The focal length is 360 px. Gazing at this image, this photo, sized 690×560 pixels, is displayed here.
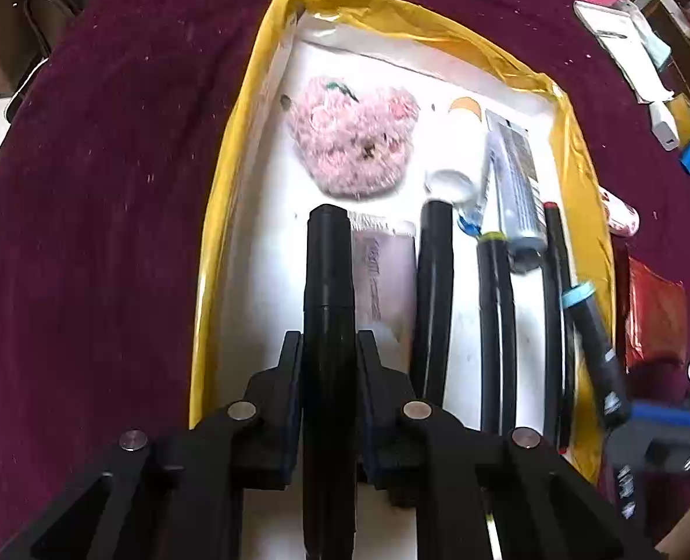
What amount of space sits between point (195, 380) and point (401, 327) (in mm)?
85

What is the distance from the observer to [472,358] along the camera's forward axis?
6.10 inches

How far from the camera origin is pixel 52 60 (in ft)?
0.39

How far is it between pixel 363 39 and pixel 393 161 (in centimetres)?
8.0

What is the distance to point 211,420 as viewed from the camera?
0.07 meters

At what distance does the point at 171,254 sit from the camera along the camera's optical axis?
12.5 cm

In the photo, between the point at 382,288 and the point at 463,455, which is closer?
the point at 463,455

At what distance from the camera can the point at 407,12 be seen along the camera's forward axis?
14.1 centimetres

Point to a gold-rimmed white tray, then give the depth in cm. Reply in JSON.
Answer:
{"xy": [223, 194], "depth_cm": 9.1}

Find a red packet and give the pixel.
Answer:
[656,316]

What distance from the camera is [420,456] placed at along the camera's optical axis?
7.1cm

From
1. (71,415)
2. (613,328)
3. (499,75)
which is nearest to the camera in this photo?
(71,415)

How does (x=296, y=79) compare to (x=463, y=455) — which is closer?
(x=463, y=455)

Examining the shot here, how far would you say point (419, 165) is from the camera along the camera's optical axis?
0.16m

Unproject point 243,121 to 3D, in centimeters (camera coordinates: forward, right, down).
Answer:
(9.8, -3.1, -4.8)

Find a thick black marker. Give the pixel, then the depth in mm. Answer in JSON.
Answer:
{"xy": [328, 287], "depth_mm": 109}

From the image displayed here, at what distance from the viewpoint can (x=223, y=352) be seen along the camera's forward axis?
12.3cm

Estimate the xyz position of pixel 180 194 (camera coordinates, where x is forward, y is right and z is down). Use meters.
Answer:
(0.130, -0.066, -0.033)

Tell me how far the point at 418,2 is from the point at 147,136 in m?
0.22

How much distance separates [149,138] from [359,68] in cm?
11.3
